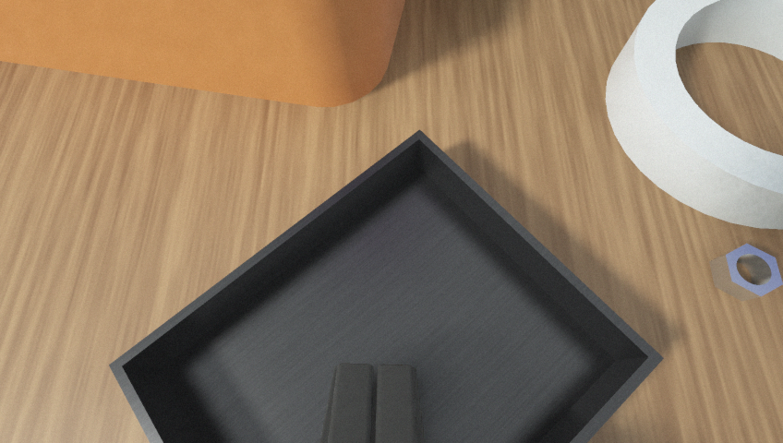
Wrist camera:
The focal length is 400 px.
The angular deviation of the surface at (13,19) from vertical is 0 deg.
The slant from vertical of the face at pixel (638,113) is 0 deg.
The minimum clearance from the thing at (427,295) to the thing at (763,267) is 4.4 cm.
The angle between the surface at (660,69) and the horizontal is 0 deg.
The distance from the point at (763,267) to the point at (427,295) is 11.5 cm.
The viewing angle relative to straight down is 22 deg.
